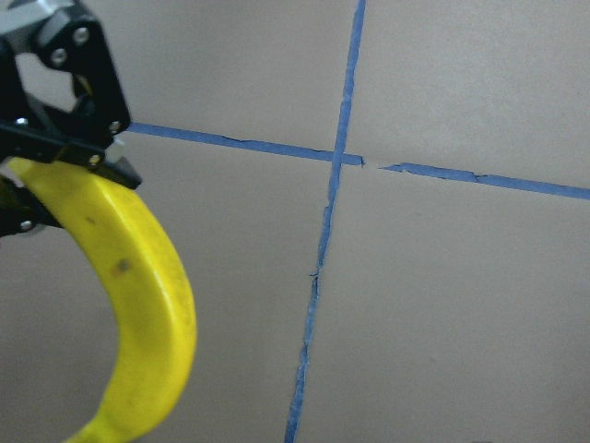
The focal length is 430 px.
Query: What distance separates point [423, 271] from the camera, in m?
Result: 0.375 m.
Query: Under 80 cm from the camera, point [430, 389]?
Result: Yes.
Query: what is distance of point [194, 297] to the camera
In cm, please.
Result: 37.9 cm.
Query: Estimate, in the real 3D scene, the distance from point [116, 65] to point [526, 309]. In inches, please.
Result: 17.7 in.
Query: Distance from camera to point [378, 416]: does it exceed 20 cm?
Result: Yes.
